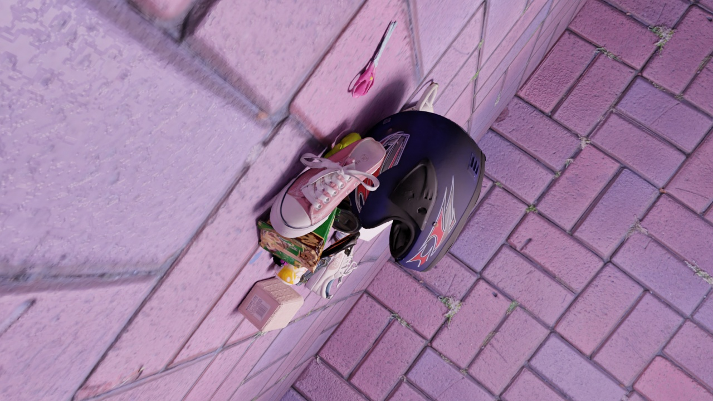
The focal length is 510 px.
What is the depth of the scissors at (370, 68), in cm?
81.3
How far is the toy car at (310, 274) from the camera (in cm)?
135.7
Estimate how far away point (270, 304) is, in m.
1.062
